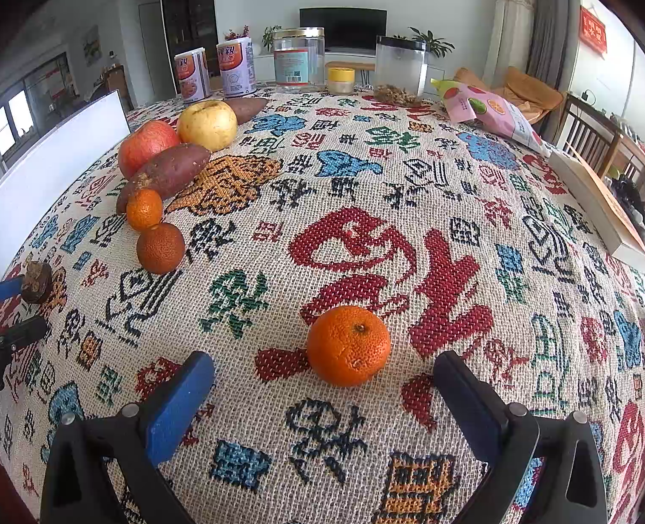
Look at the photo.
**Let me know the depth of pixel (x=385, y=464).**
Pixel (x=385, y=464) appears at a camera distance of 7.9 centimetres.

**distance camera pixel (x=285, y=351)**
Pixel (x=285, y=351) sits 11.3 centimetres from the camera.

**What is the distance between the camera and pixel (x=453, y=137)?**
The estimated depth of pixel (x=453, y=137) from the camera is 27.4 centimetres.

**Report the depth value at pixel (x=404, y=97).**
As far as I can tell, pixel (x=404, y=97) is 33.8 centimetres from the camera.

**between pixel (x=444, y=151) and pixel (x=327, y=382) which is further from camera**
Of pixel (x=444, y=151) and pixel (x=327, y=382), the one with the larger depth is pixel (x=444, y=151).

